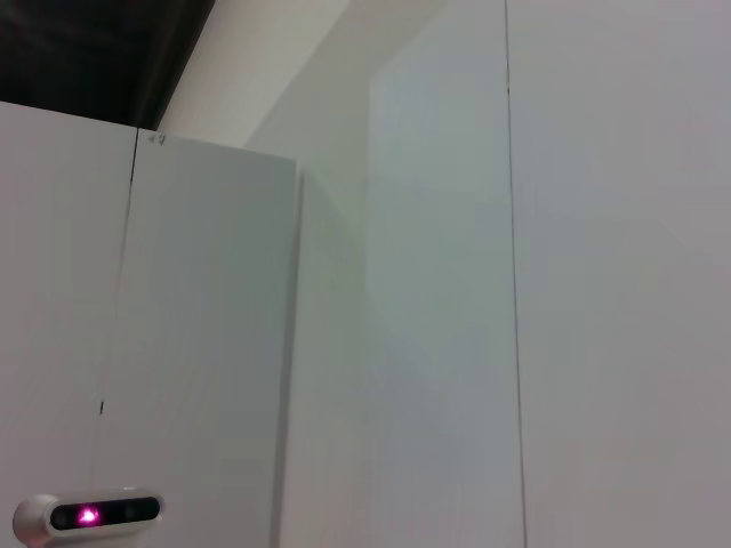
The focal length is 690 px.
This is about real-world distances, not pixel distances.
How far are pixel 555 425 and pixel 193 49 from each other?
9.573 ft

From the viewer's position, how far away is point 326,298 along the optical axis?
135.3cm

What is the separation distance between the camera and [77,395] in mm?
1371

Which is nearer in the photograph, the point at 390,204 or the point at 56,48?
the point at 390,204

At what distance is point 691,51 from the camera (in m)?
0.60

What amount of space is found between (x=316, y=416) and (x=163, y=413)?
33.2cm

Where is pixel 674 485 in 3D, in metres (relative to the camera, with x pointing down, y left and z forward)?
(0.170, -0.244, 0.566)

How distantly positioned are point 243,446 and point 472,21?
3.154 feet

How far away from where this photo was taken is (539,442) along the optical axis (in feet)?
2.38

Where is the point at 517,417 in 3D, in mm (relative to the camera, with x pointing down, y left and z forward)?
(156, -159, 764)

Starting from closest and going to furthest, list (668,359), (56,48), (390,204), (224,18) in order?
(668,359), (390,204), (224,18), (56,48)

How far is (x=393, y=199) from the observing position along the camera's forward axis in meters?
1.12

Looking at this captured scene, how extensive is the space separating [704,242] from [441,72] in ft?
1.77

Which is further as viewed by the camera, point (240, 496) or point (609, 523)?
point (240, 496)

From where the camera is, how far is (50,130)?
1.47 meters

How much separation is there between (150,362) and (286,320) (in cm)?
29.7

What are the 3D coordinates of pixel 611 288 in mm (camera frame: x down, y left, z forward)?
(11, -224, 653)

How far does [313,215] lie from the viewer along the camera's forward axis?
1.48m

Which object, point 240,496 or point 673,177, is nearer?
point 673,177

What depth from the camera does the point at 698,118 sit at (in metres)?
0.59

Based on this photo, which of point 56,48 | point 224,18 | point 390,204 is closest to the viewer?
point 390,204

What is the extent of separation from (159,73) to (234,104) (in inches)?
52.71

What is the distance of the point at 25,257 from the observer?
139.6 centimetres
